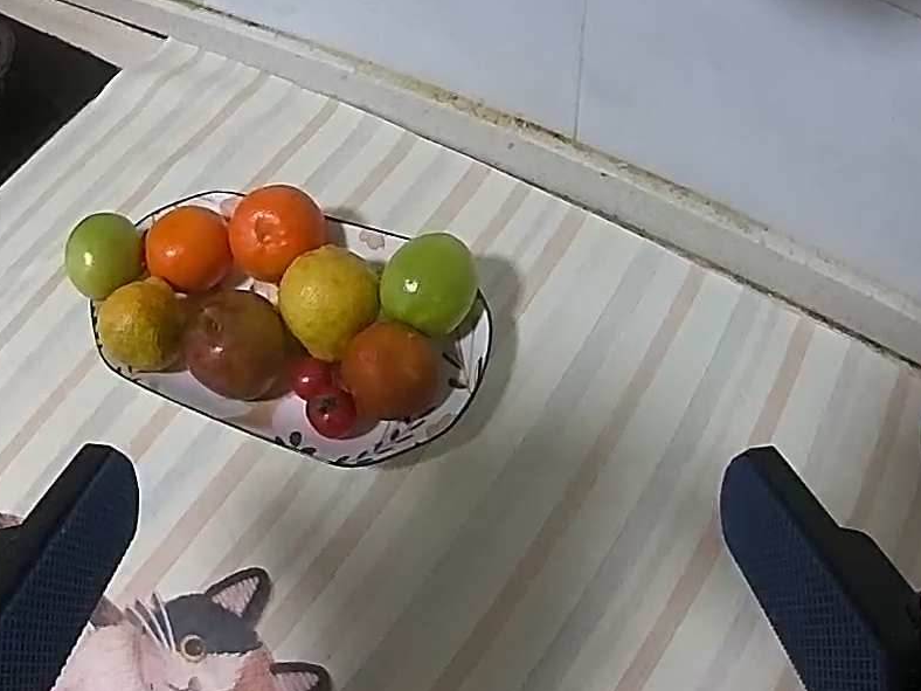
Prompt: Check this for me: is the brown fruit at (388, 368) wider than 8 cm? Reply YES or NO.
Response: NO

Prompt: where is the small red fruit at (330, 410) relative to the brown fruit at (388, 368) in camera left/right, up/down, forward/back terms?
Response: Left 3.4 cm, down 2.7 cm, forward 1.3 cm

